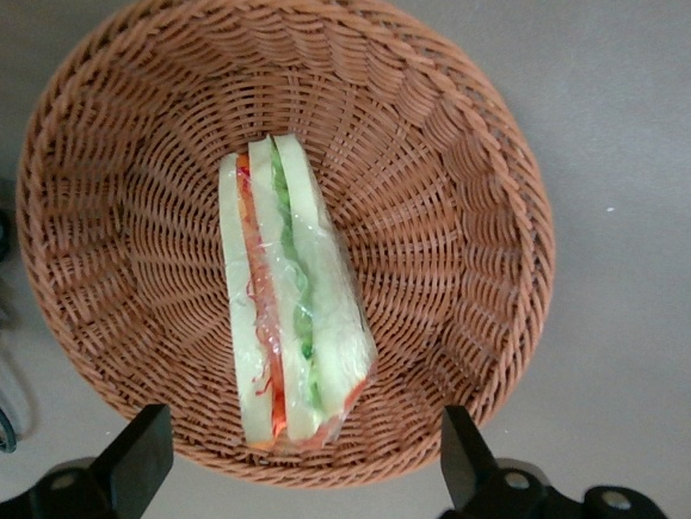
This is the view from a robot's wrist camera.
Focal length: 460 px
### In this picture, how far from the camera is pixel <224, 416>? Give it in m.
Around 0.319 metres.

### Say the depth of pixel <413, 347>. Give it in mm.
It's about 296 millimetres away.

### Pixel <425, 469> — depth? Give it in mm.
Looks like 351 millimetres.

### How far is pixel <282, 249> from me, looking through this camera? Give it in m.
I'd estimate 0.216 metres.

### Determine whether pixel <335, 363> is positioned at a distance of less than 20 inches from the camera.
yes

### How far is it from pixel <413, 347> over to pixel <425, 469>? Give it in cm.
Best guess: 11.9 centimetres.

